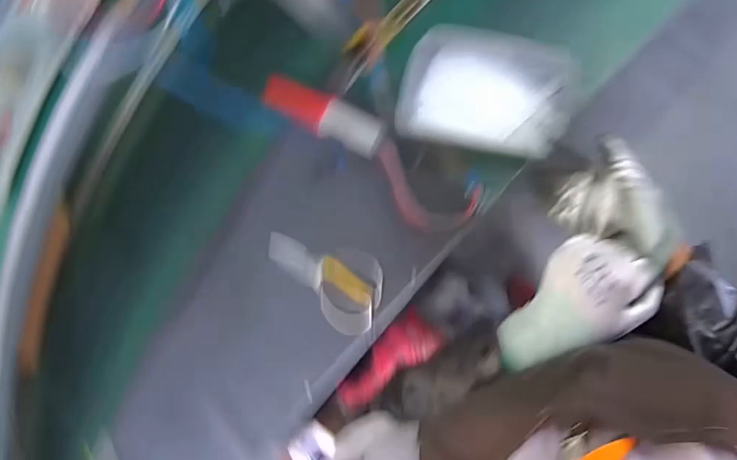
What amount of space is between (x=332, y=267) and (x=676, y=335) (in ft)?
1.666

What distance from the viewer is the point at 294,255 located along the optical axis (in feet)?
2.412

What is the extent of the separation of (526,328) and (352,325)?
0.391 m

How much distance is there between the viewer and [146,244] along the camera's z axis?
0.860 meters

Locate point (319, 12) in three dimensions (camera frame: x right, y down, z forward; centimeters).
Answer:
(-7.8, -28.4, 54.9)

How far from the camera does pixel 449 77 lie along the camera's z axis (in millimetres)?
631

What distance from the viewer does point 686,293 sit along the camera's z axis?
1.031 feet

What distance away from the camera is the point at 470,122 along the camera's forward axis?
2.035ft

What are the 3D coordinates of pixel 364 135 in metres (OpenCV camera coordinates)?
(-0.008, -0.139, 0.659)

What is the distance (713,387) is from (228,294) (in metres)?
0.732

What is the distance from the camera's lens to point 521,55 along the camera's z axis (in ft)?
1.905

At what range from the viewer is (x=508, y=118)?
595 millimetres

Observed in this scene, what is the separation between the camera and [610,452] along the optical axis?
181 mm

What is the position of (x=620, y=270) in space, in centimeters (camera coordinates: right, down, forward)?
(19.0, 3.0, 30.4)

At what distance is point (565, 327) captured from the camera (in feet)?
1.050
